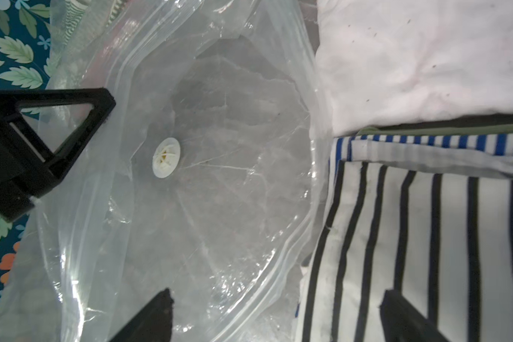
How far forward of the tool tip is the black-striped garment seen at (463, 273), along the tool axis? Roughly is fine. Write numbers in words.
Four centimetres.
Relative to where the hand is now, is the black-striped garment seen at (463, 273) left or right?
Right.
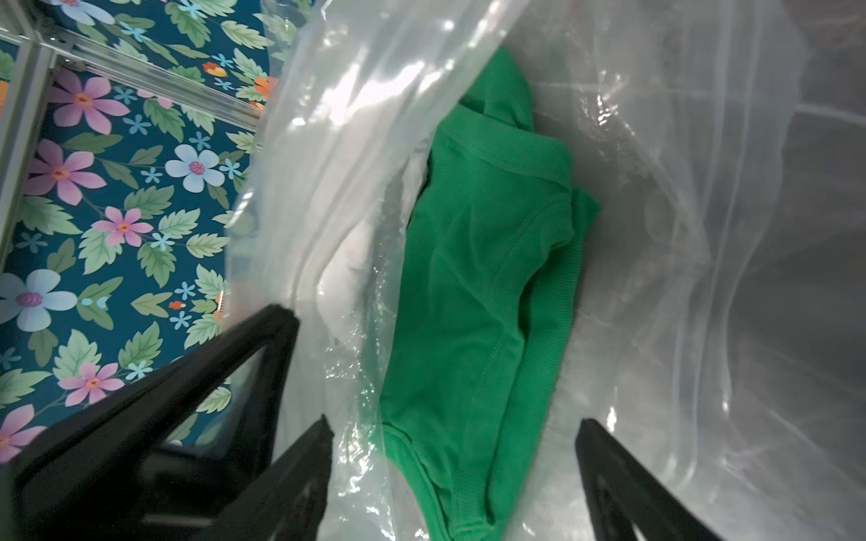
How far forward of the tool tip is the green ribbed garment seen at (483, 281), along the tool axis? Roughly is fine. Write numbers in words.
Ten centimetres.
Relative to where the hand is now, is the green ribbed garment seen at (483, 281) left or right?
Right.
